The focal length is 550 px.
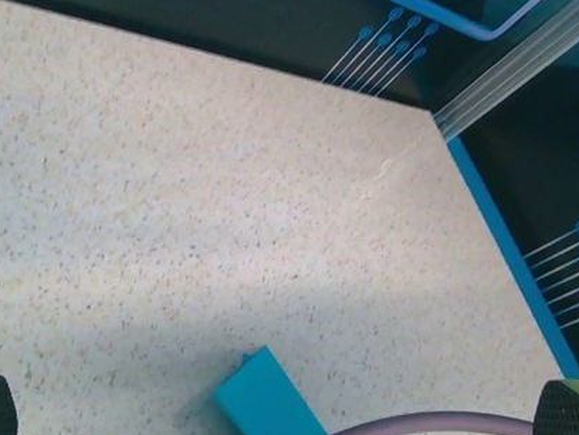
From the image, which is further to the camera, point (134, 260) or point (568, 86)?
point (568, 86)

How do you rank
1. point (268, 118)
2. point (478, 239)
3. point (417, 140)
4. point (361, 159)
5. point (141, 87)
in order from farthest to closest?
point (417, 140) > point (478, 239) > point (361, 159) > point (268, 118) > point (141, 87)

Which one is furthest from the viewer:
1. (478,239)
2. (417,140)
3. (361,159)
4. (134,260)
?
(417,140)

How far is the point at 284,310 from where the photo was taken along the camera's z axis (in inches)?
19.76

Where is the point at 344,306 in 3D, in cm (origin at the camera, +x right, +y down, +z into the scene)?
(5.3, 8.7, 55.1)

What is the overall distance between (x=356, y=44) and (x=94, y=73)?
1.177 feet

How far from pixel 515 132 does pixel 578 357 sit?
34.1 cm

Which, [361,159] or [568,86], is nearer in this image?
[361,159]

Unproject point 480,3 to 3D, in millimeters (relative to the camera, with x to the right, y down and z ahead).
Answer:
(252, -283, 730)

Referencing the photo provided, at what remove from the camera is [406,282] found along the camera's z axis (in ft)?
2.073

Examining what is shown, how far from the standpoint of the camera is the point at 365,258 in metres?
0.611

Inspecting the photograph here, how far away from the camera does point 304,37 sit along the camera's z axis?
0.685 meters

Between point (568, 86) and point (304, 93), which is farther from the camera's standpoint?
point (568, 86)

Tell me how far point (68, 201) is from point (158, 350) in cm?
13.6

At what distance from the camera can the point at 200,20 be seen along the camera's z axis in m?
0.612

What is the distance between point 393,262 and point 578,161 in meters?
0.359

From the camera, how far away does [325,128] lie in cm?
69.8

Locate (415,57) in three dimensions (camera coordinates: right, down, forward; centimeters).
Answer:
(17.8, -22.8, 78.8)

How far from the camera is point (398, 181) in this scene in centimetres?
73.3

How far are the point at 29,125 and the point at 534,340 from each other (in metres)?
0.646

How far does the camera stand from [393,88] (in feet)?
2.750

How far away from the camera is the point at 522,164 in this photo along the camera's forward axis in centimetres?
86.0

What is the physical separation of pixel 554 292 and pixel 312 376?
49.0cm
